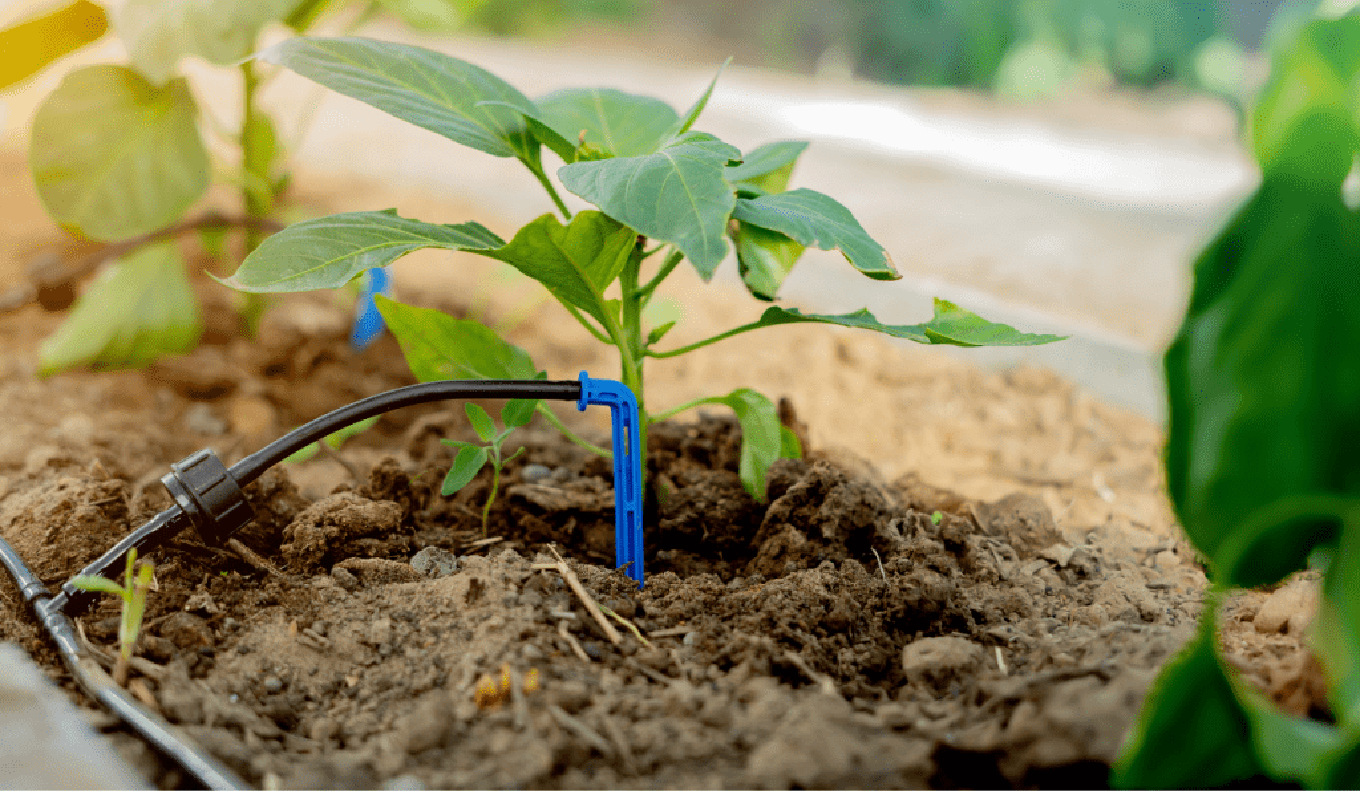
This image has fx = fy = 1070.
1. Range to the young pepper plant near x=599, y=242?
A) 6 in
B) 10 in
B)
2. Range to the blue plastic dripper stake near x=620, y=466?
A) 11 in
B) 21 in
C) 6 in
A)
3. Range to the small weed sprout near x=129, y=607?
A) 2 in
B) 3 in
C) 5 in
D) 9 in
D)
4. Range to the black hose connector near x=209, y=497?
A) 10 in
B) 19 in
A)
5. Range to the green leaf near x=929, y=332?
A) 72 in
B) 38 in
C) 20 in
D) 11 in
D)
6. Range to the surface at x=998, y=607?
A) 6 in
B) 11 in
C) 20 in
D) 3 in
B)
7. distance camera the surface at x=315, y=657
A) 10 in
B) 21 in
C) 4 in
A)
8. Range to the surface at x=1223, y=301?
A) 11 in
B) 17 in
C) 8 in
C)
